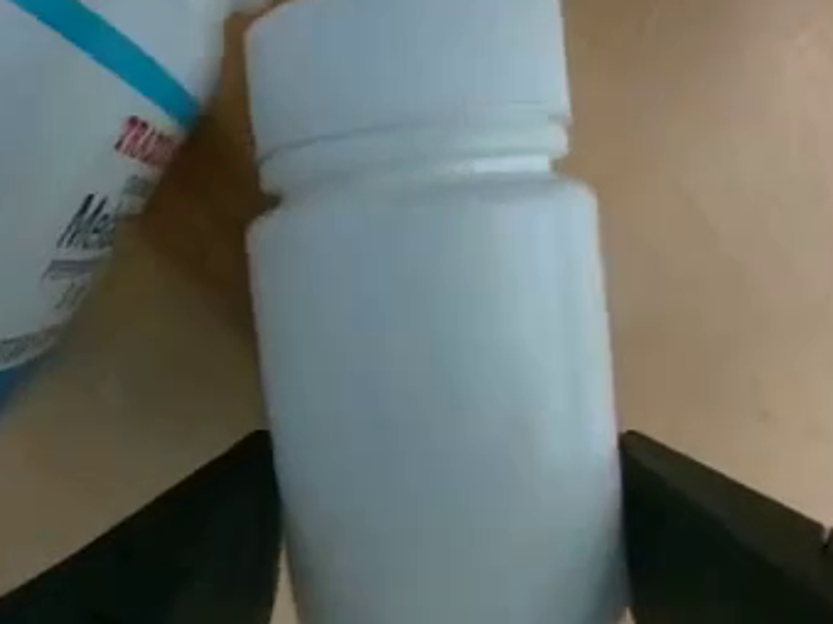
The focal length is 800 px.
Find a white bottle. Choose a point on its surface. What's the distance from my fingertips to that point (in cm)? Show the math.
Where the fingertips would meet: at (467, 477), depth ≈ 10.9 cm
White bottle: at (436, 320), depth ≈ 8.1 cm
Forward = object depth - fingertip depth = 8.1 - 10.9 = -2.8 cm
Right of the fingertips ≈ -0.6 cm
Down from the fingertips ≈ -2.1 cm
Distance = √(forward² + right² + down²) = √((-2.8)² + (-0.6)² + (-2.1)²) = 3.6 cm
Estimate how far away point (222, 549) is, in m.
0.076
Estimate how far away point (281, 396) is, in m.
0.090
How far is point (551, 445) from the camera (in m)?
0.085
